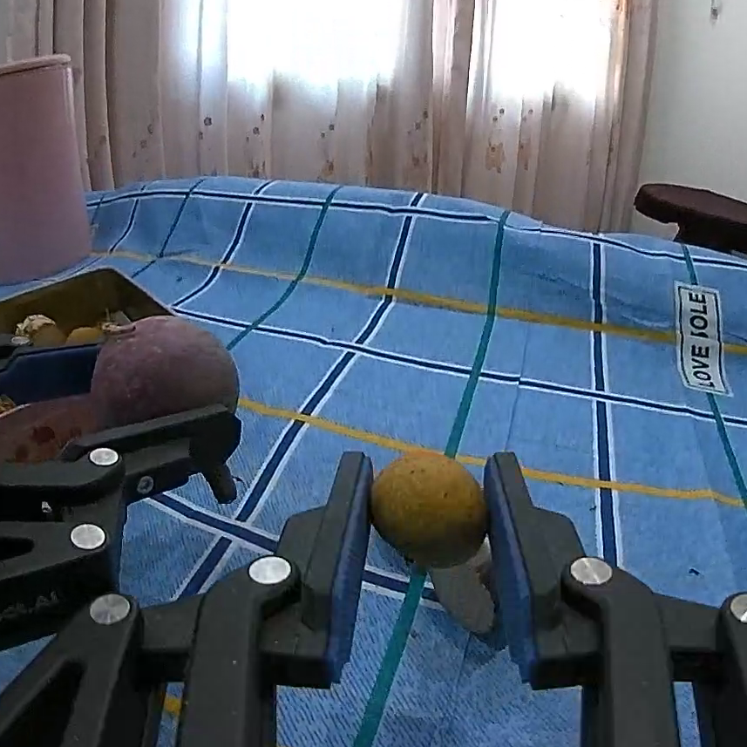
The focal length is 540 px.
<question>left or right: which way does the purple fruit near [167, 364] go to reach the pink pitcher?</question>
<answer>left</answer>
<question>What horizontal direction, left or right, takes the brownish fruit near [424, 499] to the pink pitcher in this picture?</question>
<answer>left</answer>
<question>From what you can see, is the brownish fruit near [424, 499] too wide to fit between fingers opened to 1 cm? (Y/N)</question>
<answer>Y</answer>
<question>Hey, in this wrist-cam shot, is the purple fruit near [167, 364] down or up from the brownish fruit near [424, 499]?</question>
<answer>up</answer>
